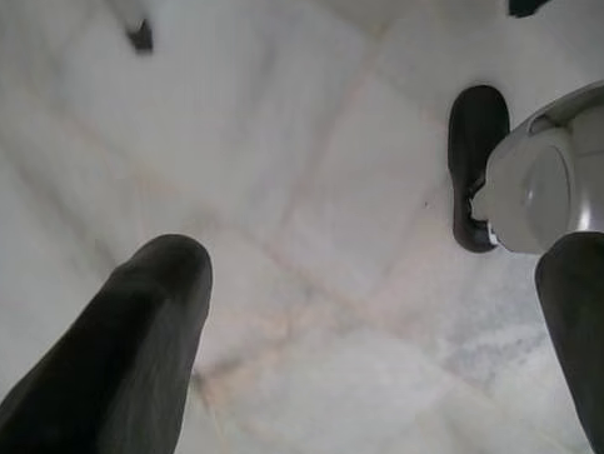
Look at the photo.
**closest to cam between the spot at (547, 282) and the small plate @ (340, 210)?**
Not found

**From the spot at (352, 363), how far is the spot at (170, 204)?**
Approximately 30.5 cm

**Distance, the spot at (279, 204) to the spot at (384, 89)?**
Approximately 18.2 cm

**Quick one: depth of the marble floor @ (310, 128)?**
Approximately 58.9 cm

